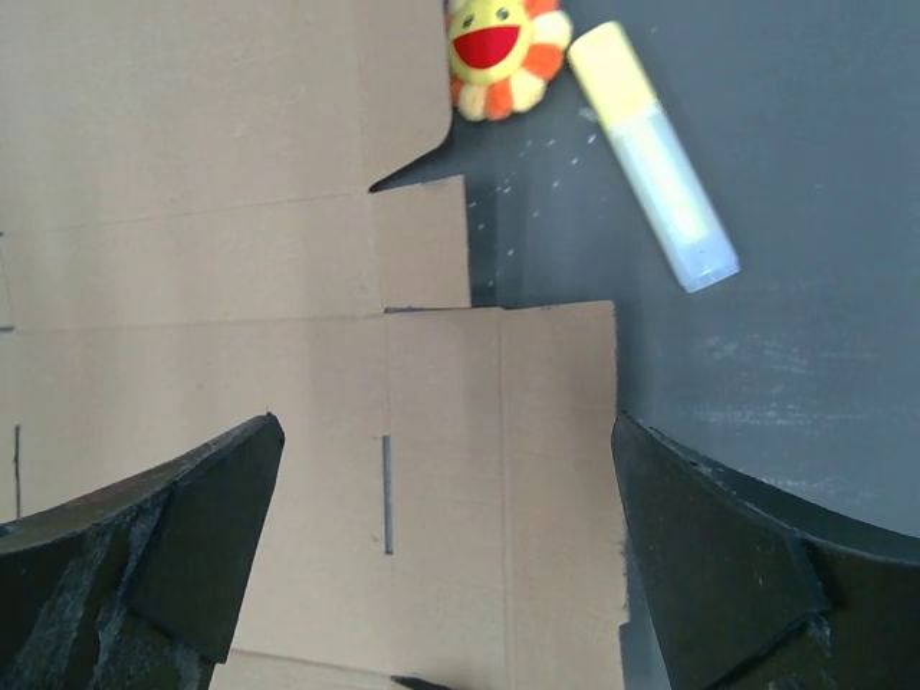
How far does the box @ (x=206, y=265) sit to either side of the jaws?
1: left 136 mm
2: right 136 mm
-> 1: left 136 mm
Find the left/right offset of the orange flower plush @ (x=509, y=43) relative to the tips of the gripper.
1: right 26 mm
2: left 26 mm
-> 1: right 26 mm
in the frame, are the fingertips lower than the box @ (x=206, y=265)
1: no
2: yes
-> 2: yes
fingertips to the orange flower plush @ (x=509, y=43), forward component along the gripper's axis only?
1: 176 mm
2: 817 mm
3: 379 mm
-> 1: 176 mm
